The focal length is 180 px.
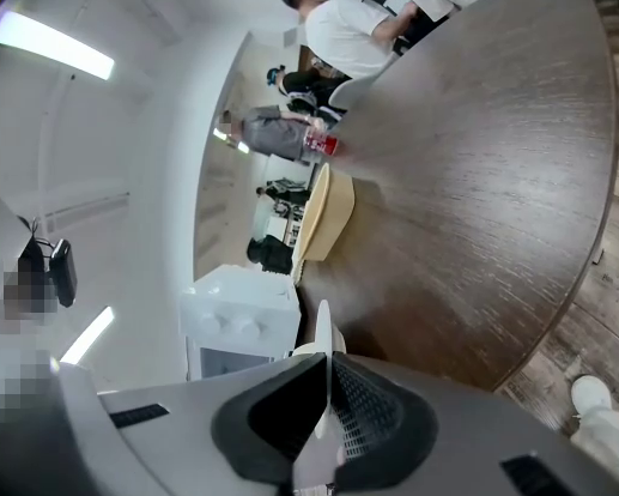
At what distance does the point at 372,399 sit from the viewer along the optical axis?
6.0cm

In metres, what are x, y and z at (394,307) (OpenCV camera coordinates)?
(0.056, 0.039, 0.108)

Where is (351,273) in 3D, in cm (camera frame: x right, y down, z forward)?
(4.4, 2.7, 18.6)

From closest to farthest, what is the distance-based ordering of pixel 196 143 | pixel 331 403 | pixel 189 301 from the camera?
pixel 331 403, pixel 189 301, pixel 196 143

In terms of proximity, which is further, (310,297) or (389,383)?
(310,297)

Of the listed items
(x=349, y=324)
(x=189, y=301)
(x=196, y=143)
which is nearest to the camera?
(x=349, y=324)

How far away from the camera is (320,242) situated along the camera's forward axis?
271 mm

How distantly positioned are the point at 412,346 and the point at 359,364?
0.033 metres

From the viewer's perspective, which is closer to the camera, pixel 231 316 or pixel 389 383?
pixel 389 383

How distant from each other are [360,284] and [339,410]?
106 millimetres

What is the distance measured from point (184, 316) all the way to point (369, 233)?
1.192 ft

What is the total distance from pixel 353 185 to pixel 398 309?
184 mm

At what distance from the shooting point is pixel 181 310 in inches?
12.07

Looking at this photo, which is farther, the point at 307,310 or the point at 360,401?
the point at 307,310

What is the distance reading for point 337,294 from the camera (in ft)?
0.700

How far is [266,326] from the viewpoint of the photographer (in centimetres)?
33.3

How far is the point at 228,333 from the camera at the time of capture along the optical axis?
0.324 meters

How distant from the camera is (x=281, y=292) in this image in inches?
15.51

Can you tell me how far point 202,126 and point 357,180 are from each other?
235.5 cm

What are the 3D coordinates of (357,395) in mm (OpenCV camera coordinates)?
(22, 72, 69)

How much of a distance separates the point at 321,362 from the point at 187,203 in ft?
8.331

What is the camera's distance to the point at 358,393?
0.226ft

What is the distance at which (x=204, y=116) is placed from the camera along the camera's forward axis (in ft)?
5.623
